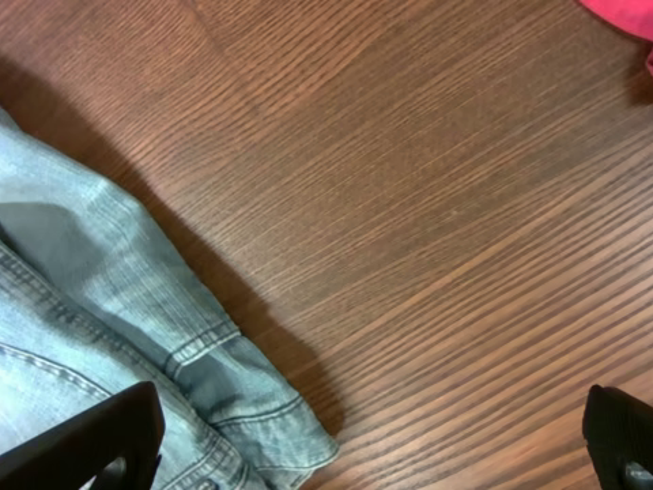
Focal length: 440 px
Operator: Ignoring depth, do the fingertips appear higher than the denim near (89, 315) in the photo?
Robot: no
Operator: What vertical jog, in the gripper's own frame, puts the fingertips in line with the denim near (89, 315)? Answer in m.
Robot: down 0.062 meters
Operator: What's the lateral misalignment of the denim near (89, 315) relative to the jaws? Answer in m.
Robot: left 0.159 meters
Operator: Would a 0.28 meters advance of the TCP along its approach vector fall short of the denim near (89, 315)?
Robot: no
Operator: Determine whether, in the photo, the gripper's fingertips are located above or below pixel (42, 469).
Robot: above
